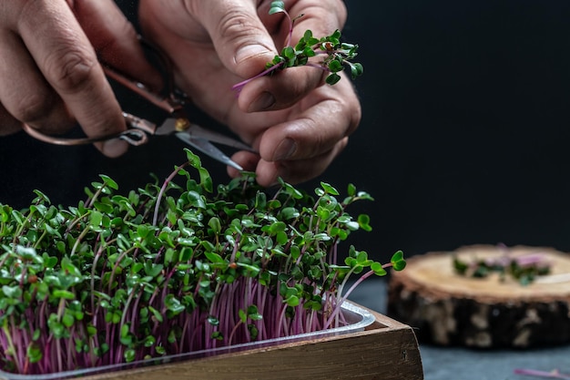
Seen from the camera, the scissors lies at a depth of 484 millimeters.
